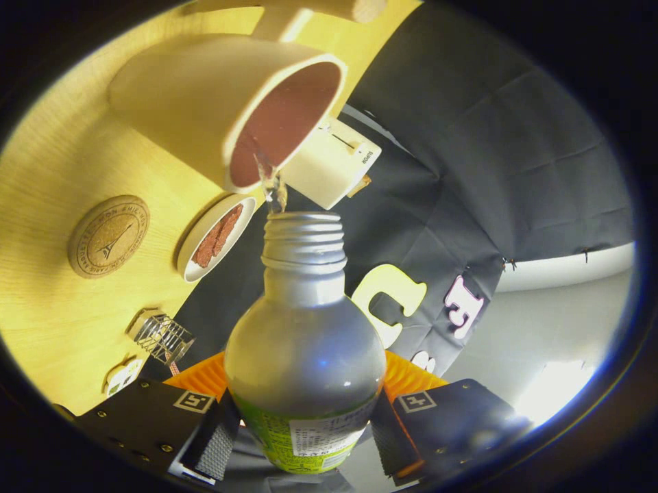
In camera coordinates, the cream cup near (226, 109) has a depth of 4 cm.
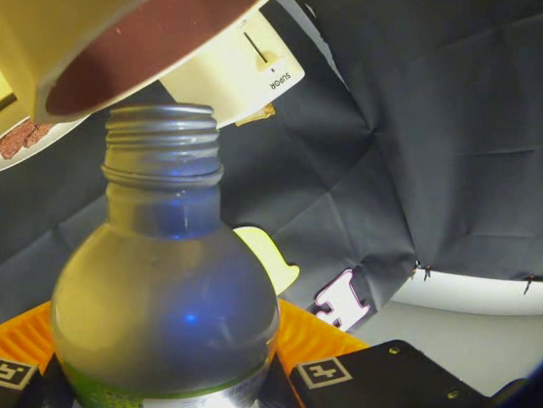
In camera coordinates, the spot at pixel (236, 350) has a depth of 8 cm.
